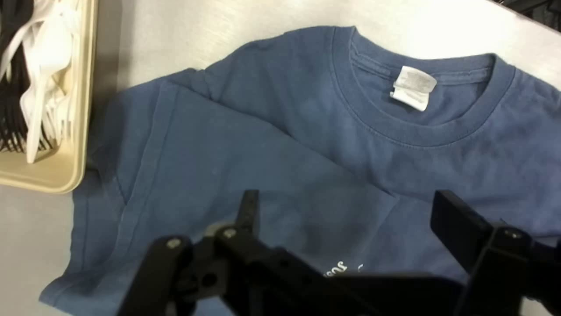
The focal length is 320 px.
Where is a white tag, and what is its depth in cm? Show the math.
Pixel: (413, 86)
Endpoints: (396, 79), (429, 95)
Size in pixels = sqrt((429 - 396)^2 + (95 - 79)^2) = 37 px
True size: about 3.3 cm
Distance = focal length * true size / size in pixels = 320 * 3.3 / 37 = 28.5 cm
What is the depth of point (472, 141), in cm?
29.7
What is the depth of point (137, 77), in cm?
31.8
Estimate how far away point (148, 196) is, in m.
0.329
